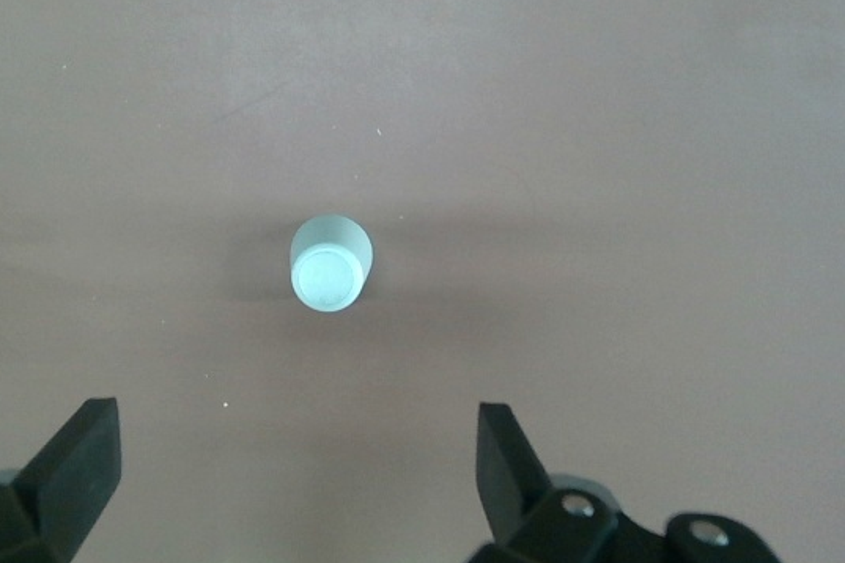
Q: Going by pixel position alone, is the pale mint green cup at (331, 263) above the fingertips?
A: Yes.
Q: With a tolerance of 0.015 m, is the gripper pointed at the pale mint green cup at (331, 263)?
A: no
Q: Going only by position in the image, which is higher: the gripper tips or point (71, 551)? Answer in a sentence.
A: The gripper tips are higher in the image.
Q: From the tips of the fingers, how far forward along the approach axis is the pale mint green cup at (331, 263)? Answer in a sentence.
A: The axial distance from the jaws to the pale mint green cup at (331, 263) is 0.307 m.
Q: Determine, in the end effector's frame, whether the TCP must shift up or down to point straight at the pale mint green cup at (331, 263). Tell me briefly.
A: It's down in the gripper's frame.
